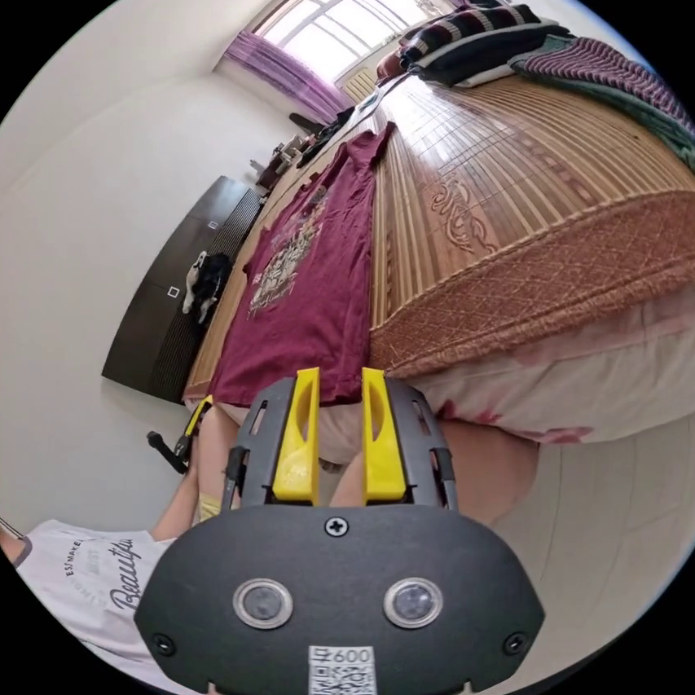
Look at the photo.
the point at (175, 428) depth from viewpoint = 160.7 centimeters
the point at (232, 323) depth from viewpoint = 88.1 centimeters
the point at (432, 251) depth from viewpoint = 23.9 centimeters
the point at (398, 345) depth from viewpoint = 24.9 centimeters
the point at (331, 323) depth from viewpoint = 37.8 centimeters
the point at (213, 208) depth from viewpoint = 208.7 centimeters
